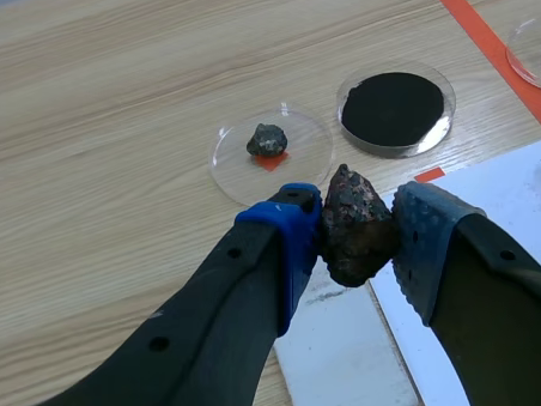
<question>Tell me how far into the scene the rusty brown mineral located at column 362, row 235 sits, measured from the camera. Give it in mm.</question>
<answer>around 136 mm</answer>
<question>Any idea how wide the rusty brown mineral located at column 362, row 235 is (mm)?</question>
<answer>around 22 mm</answer>
